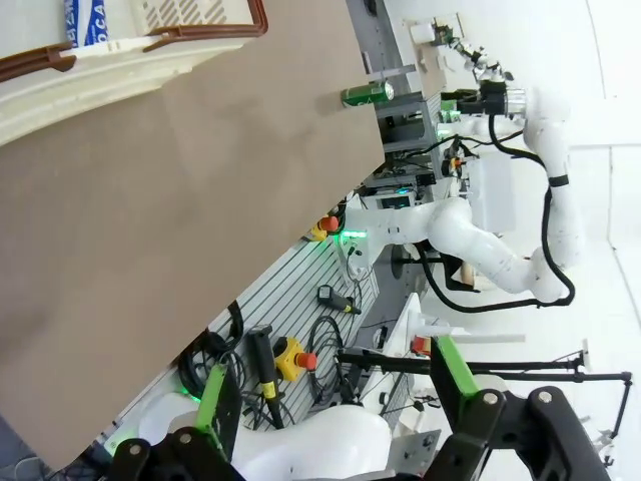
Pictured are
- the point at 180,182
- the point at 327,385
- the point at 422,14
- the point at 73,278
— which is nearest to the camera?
the point at 73,278

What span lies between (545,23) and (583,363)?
172.53 inches

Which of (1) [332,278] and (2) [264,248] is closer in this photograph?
(2) [264,248]

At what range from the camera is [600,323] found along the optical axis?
260.3 centimetres

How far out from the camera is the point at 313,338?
102.9cm

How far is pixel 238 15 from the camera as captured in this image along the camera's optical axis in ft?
1.069

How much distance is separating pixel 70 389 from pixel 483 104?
95.1 centimetres

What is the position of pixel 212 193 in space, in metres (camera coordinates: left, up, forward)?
(0.179, 0.103, 0.541)

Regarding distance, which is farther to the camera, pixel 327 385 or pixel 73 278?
pixel 327 385

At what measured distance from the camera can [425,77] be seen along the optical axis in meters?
2.574

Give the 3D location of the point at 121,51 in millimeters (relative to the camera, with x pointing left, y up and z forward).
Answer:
(148, 150, 201)

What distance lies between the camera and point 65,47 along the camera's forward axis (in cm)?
15.7

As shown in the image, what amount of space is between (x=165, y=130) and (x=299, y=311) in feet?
2.063

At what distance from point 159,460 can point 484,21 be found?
4903mm

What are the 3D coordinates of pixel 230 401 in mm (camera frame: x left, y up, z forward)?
(36, -52, 124)

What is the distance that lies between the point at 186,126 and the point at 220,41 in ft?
0.715

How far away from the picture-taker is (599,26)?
264.3 centimetres

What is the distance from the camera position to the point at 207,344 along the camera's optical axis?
65.3 cm

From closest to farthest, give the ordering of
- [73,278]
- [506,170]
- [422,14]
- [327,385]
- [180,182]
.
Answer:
[73,278], [180,182], [327,385], [506,170], [422,14]

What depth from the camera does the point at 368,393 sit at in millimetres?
1123

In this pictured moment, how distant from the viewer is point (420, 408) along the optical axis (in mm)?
1492

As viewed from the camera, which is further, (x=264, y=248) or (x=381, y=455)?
(x=264, y=248)

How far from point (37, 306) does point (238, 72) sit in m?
0.496
